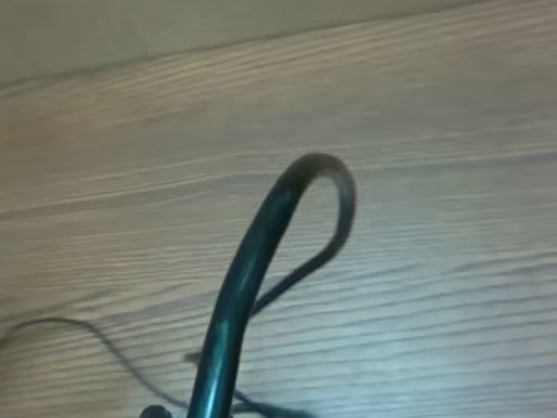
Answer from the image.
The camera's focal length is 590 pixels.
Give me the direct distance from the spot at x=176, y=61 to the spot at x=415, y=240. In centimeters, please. 30.9
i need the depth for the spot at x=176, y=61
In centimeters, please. 62.2
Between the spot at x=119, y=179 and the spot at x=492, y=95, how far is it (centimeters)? 34.9
